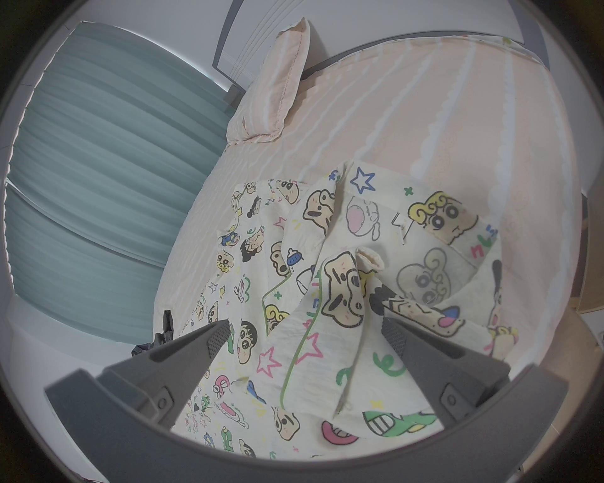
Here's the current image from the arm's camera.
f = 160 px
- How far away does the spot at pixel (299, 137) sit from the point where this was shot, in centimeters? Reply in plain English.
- The depth of the spot at pixel (299, 137) is 29.9cm.
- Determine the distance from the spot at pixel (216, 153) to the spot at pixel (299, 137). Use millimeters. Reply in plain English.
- distance from the spot at pixel (216, 153) to the spot at pixel (299, 137) is roughly 1368mm
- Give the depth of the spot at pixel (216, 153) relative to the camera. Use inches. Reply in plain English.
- Looking through the camera, the spot at pixel (216, 153) is about 49.9in away.
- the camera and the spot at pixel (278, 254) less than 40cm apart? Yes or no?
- yes
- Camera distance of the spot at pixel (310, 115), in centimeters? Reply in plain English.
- The depth of the spot at pixel (310, 115) is 31.4cm.
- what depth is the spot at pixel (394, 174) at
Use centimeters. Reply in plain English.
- From where the picture was taken, the spot at pixel (394, 174) is about 11.8cm away.
